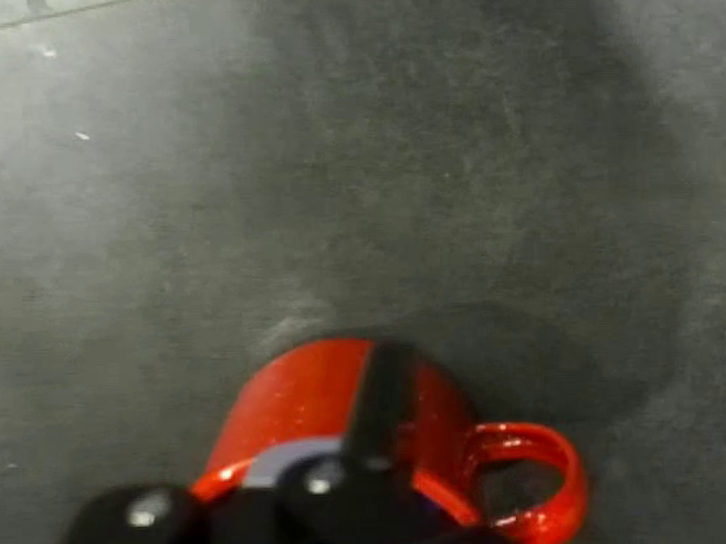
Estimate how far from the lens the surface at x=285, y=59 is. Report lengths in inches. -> approx. 10.9 inches
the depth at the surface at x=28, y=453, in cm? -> approx. 32.7 centimetres
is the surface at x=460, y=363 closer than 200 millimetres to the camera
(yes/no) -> no
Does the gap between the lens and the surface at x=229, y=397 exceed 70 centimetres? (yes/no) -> no
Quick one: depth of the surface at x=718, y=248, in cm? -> approx. 28.1 centimetres
